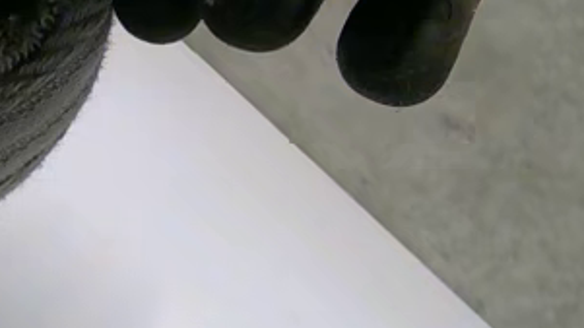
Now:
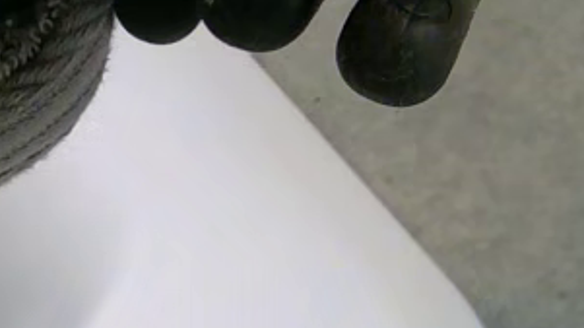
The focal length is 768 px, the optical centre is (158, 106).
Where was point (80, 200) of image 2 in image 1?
out of view
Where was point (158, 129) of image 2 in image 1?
[210, 239]
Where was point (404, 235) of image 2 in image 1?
[467, 312]
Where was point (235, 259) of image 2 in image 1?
out of view
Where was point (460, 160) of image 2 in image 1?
[516, 230]
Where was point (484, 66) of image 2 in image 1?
[528, 135]
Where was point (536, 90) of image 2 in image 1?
out of view
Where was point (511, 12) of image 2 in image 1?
[549, 80]
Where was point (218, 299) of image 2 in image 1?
out of view
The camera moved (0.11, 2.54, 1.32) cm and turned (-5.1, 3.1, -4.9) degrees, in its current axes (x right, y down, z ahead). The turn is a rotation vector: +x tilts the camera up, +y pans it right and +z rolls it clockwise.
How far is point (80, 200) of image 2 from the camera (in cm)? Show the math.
Same point in image 1: out of view, so can't triangulate
Depth by eye: about 31.6 cm
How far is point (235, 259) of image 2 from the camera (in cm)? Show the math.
Same point in image 1: out of view, so can't triangulate
Depth by eye: about 38.4 cm
